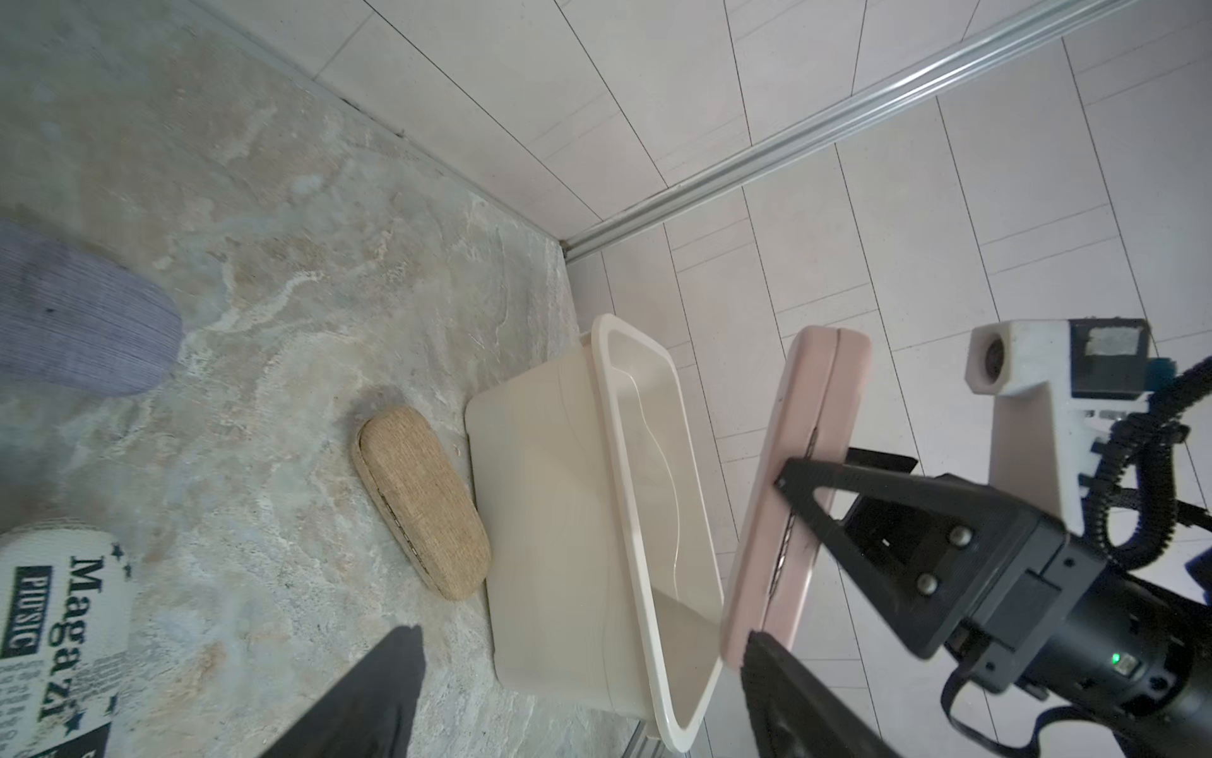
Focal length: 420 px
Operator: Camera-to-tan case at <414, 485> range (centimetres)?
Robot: 32.2
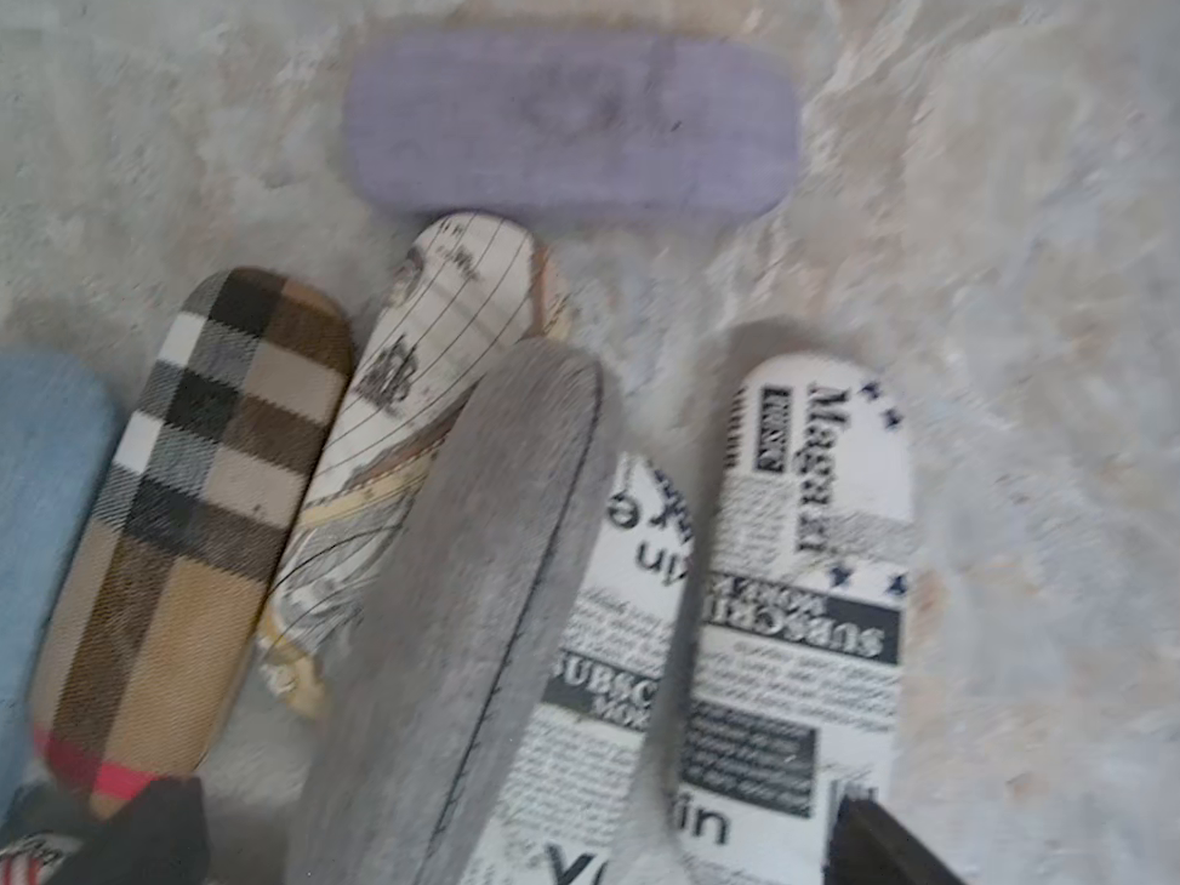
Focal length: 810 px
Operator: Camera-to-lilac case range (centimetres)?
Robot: 27.8
